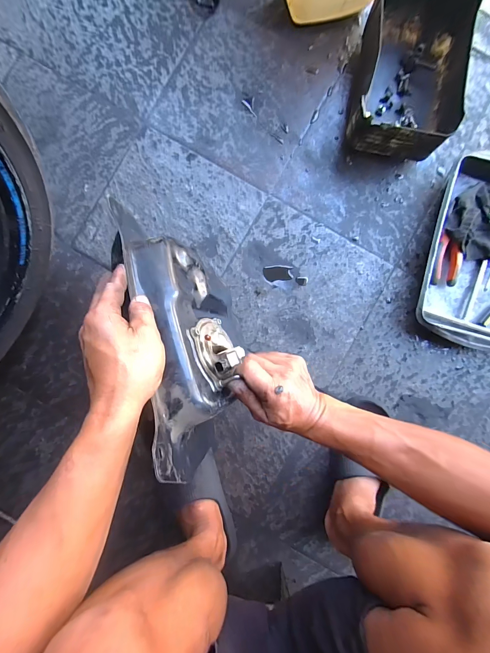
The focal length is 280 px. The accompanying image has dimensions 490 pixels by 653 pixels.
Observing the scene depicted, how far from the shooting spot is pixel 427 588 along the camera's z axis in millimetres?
221

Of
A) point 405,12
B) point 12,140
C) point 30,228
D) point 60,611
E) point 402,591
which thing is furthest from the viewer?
point 405,12

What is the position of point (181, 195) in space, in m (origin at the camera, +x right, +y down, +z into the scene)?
(-0.129, -0.268, 0.572)

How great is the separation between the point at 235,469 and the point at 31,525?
16.25 inches

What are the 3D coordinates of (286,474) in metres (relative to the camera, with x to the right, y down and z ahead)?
(0.081, 0.295, 0.572)

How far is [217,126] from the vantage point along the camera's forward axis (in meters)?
0.575

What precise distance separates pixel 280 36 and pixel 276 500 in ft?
3.089

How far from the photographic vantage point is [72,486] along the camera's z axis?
217mm

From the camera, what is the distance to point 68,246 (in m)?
0.564

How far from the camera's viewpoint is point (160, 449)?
0.259m

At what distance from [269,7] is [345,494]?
95.8 cm

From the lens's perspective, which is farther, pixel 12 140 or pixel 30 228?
pixel 30 228

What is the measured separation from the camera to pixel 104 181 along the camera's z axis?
1.865 ft

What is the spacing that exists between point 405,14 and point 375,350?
2.125 ft

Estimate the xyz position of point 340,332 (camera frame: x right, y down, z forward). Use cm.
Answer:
(19.1, 1.2, 57.6)

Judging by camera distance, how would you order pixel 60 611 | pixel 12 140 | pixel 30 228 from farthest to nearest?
pixel 30 228
pixel 12 140
pixel 60 611

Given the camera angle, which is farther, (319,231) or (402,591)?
(319,231)

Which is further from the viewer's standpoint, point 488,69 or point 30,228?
point 488,69

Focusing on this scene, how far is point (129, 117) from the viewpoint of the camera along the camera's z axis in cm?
57.1

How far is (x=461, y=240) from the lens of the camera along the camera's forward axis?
544 mm

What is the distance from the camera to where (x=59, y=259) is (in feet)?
1.853

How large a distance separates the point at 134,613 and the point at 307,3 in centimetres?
89.5

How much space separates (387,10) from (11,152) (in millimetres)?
716
